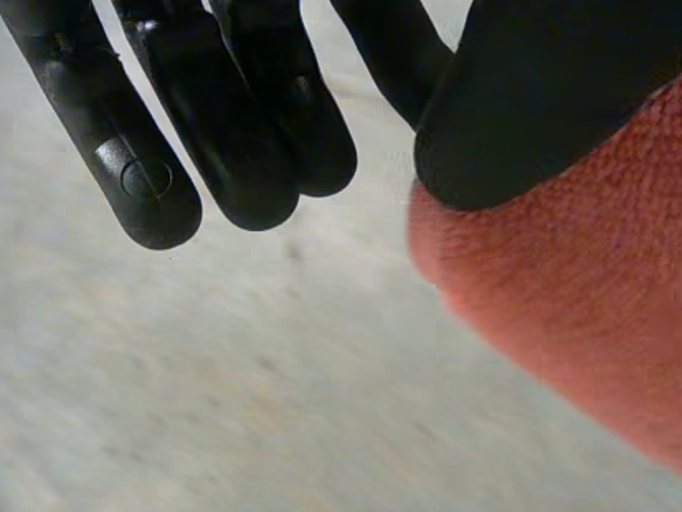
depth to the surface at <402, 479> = 19.8 inches
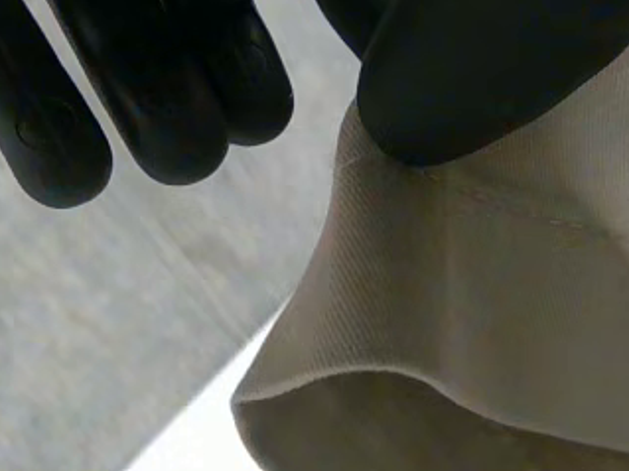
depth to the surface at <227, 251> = 32.6 inches
